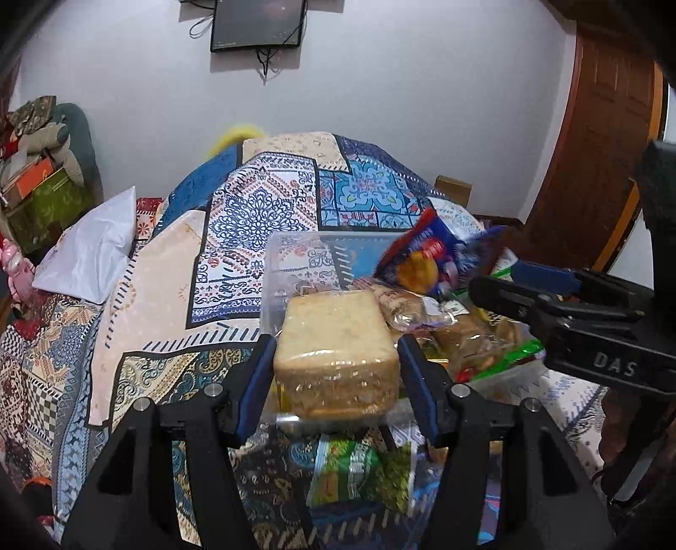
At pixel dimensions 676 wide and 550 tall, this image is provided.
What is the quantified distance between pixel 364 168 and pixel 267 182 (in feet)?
0.640

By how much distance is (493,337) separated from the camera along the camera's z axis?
0.163m

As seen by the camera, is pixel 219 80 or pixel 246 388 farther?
pixel 219 80

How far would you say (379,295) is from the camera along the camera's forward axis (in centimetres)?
19.1

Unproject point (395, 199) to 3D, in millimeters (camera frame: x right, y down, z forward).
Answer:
(103, -133, 447)

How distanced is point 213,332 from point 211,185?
0.929ft

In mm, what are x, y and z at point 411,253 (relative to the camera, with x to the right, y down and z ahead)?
(55, -15, 189)

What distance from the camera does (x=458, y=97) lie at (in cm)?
109.2

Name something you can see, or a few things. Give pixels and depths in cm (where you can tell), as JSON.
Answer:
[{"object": "white pillow", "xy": [89, 254]}, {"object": "chip bag", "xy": [423, 258], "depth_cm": 18.5}, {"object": "wooden door", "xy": [600, 140]}, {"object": "clear plastic bin", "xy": [296, 250]}, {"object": "green snack packet", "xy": [359, 474], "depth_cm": 12.8}]

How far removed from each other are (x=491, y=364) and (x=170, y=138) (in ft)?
4.695

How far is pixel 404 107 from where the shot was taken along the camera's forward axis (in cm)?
111.6

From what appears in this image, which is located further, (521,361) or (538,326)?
(521,361)

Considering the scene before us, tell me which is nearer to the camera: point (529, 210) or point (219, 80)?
point (219, 80)

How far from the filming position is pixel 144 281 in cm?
25.4

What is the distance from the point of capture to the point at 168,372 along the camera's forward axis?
0.611 feet

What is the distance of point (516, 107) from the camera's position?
1132 mm

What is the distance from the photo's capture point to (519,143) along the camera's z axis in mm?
1325

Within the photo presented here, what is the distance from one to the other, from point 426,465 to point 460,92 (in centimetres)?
159.5
